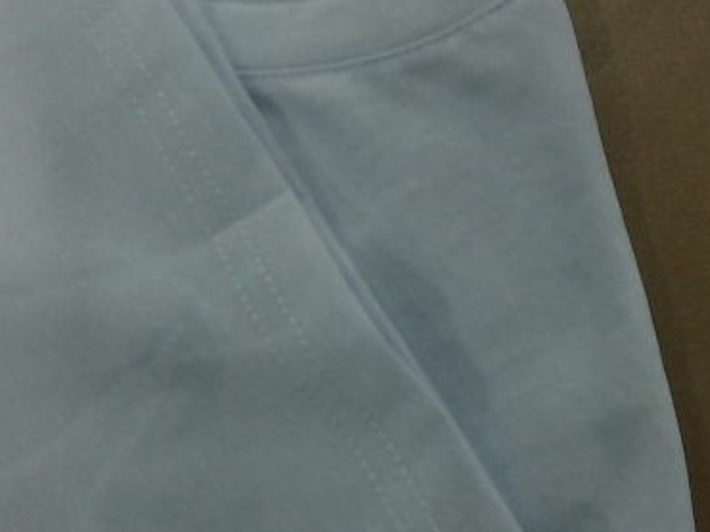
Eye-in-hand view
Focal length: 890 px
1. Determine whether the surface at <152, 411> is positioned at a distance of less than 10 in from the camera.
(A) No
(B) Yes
(B)
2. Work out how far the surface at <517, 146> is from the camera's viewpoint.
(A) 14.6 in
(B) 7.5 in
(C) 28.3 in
(B)
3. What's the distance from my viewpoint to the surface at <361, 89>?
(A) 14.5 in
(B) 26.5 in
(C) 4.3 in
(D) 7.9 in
(D)
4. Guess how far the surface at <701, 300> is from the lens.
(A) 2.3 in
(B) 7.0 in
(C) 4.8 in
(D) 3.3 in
(B)
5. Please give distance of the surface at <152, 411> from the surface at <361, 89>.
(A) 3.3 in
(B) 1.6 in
(A)
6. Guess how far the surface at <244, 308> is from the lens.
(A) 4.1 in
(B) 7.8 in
(B)
